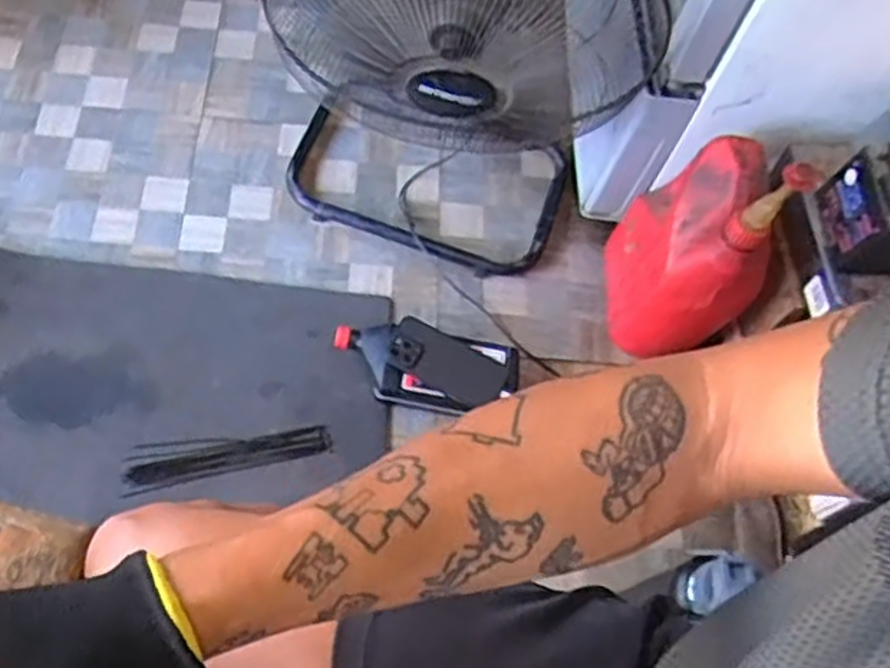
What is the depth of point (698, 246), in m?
1.006
